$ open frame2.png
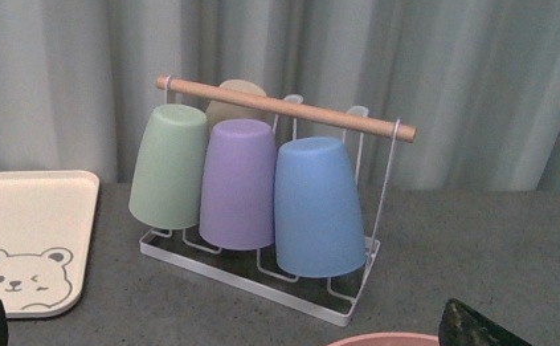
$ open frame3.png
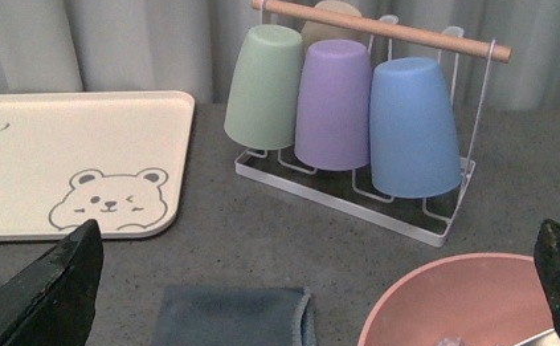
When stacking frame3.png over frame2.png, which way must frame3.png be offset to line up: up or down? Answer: down
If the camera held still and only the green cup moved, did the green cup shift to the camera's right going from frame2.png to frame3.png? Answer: yes
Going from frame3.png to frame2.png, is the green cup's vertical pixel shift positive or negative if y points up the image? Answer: negative
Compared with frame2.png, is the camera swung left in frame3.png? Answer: yes
